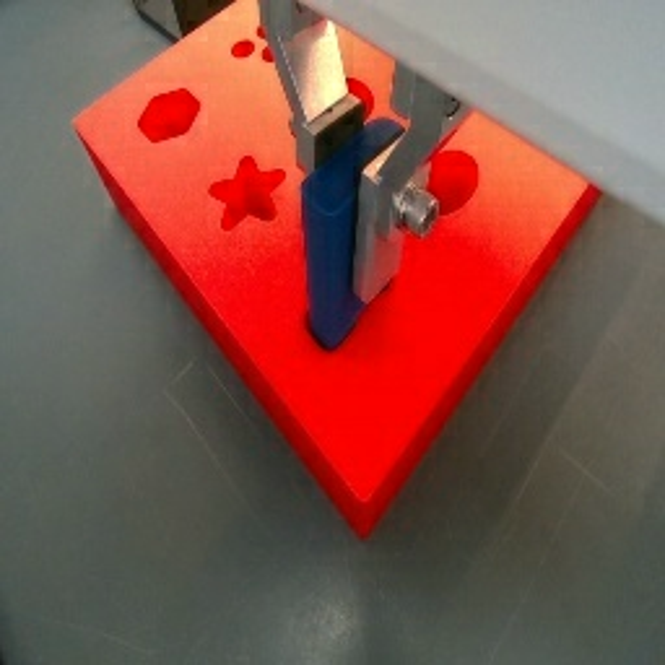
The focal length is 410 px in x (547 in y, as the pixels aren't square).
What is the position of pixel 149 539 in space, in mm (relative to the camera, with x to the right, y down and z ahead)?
(-79, 69, 182)

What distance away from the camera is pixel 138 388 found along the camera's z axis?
0.213 m

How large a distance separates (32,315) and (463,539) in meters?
0.252

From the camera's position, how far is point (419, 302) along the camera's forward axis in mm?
164

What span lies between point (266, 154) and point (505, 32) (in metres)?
0.157

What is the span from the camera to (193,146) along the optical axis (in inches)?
8.32

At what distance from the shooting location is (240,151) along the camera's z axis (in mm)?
207

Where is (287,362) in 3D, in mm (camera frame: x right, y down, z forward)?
(-15, 8, 158)

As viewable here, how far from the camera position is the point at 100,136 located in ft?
0.721

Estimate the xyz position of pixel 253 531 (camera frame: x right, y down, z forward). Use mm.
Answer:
(-32, 65, 181)

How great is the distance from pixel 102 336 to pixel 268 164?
12.0 centimetres

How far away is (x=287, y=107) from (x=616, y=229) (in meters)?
0.195

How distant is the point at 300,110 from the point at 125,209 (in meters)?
0.156

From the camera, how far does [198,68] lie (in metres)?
0.238

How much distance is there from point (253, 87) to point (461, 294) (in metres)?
0.147

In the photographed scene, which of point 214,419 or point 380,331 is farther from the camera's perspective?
point 214,419

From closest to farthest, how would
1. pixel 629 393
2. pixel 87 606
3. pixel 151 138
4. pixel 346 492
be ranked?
pixel 346 492, pixel 87 606, pixel 629 393, pixel 151 138

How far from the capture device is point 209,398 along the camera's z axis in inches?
8.19

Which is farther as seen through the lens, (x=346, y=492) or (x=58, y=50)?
(x=58, y=50)

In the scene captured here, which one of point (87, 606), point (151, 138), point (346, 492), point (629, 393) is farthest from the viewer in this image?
point (151, 138)

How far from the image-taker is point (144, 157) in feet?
0.692

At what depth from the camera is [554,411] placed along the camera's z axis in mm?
193

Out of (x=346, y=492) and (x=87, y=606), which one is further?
(x=87, y=606)
